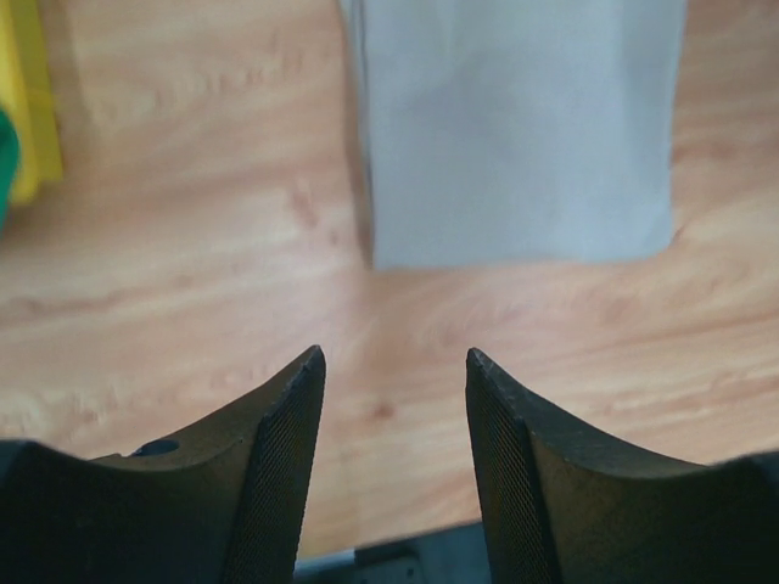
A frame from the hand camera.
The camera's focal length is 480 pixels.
side-to-side offset of the yellow tray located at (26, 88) from fingertips Best guess: 22.5 centimetres to the left.
Does the TCP fall short of the yellow tray after 37 centimetres along its heading? No
